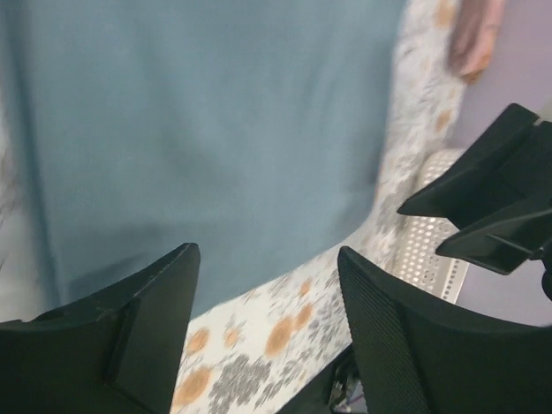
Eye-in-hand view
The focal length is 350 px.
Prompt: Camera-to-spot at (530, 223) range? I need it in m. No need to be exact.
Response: 0.24

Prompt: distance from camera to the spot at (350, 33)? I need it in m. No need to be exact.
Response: 0.24

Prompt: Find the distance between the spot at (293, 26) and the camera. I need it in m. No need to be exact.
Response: 0.20

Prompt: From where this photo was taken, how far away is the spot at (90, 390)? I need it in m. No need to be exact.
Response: 0.06

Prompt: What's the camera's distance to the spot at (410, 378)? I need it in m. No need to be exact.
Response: 0.07

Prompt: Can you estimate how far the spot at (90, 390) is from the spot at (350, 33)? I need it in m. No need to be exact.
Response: 0.25

